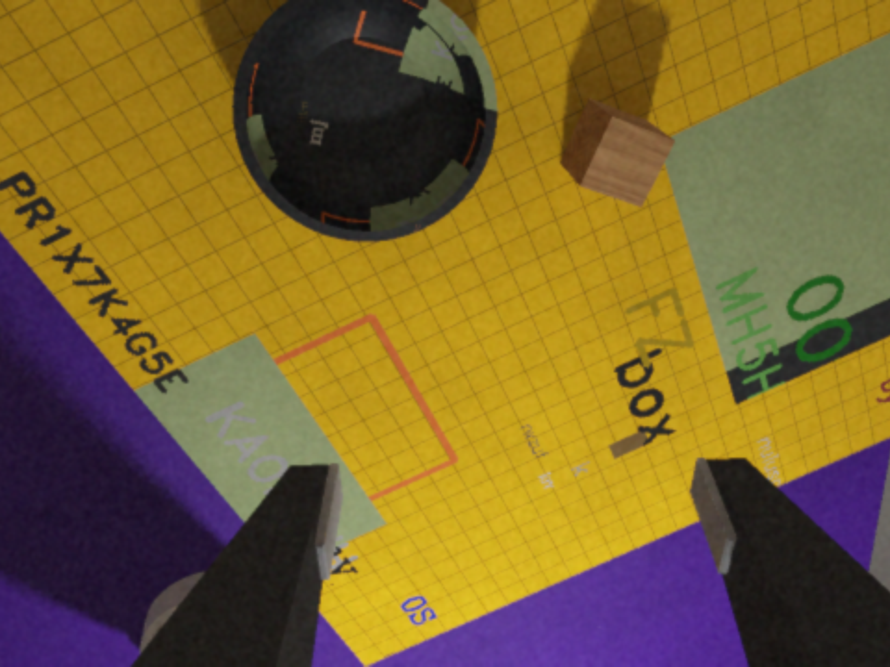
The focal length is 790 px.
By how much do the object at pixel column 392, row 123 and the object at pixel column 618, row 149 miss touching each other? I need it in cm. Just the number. 4
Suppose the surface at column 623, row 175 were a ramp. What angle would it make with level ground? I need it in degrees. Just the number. 0
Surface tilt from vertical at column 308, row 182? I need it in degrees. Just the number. 40
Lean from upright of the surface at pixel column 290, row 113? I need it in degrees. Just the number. 54
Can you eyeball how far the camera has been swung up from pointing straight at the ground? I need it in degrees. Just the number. 31
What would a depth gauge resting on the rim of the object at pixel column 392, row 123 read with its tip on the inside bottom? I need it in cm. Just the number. 3
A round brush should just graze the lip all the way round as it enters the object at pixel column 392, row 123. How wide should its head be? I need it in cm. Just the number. 9
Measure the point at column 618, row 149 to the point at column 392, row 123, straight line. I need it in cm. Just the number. 9
